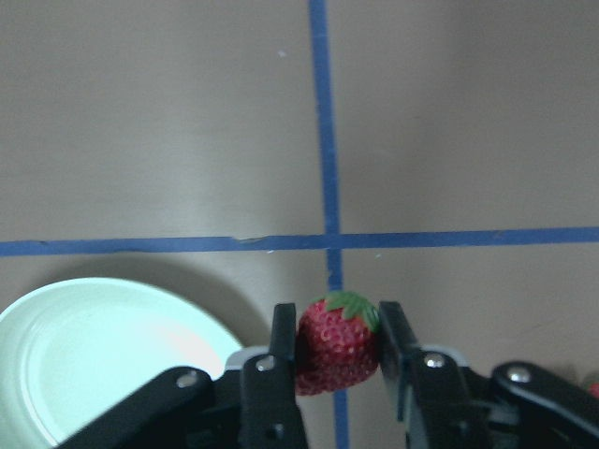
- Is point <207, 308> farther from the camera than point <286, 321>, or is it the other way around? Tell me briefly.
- Looks like point <207, 308>.
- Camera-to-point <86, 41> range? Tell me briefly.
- 25.5 centimetres or so.
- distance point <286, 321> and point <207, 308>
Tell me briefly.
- 16.9 centimetres or so.
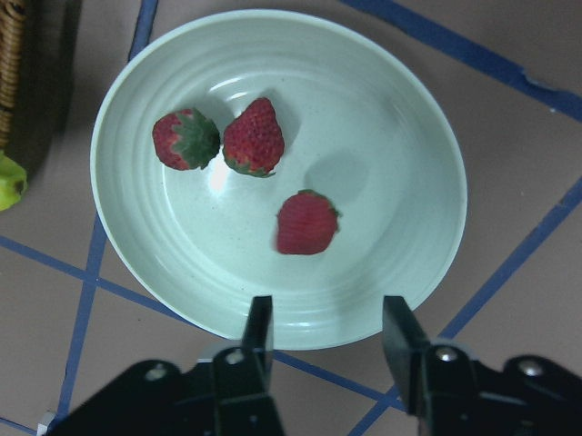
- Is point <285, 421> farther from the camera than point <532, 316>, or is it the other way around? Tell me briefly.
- Looks like point <285, 421>.
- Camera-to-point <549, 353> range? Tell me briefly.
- 28.2 centimetres or so.
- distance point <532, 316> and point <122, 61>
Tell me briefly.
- 28.4 centimetres or so.
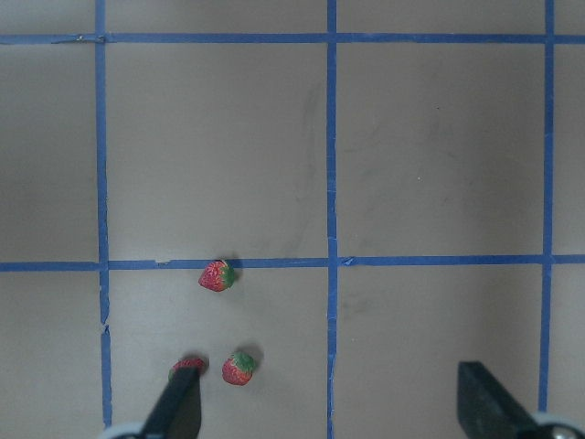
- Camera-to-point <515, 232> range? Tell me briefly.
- 46.5 centimetres or so.
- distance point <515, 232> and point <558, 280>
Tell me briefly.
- 7.3 centimetres or so.
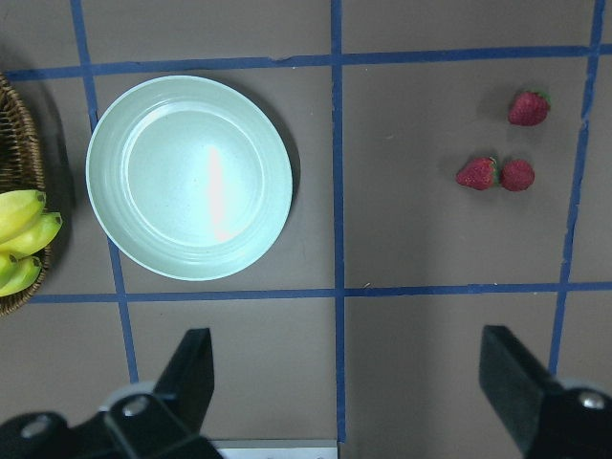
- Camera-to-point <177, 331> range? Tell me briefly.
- 50.2 centimetres or so.
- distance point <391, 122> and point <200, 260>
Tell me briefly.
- 23.8 centimetres or so.
